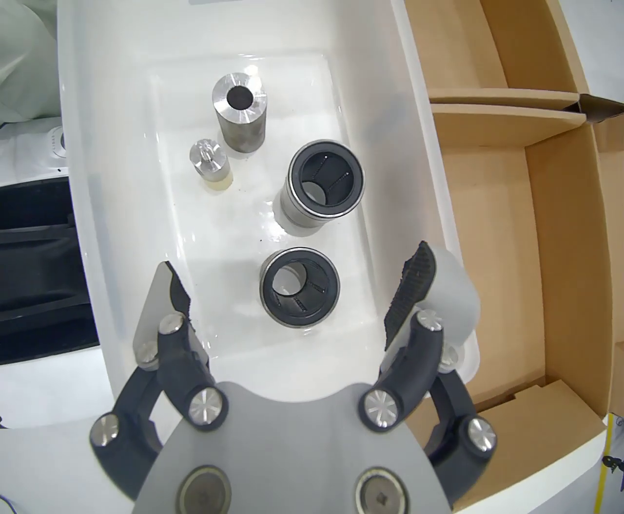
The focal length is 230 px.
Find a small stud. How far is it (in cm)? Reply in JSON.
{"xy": [209, 159], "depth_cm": 16.4}
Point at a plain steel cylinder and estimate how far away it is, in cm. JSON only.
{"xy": [239, 111], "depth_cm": 16.4}
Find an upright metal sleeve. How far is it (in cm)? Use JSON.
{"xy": [298, 292], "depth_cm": 20.9}
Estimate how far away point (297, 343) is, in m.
0.219
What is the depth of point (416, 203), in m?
0.150
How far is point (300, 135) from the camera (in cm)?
22.1
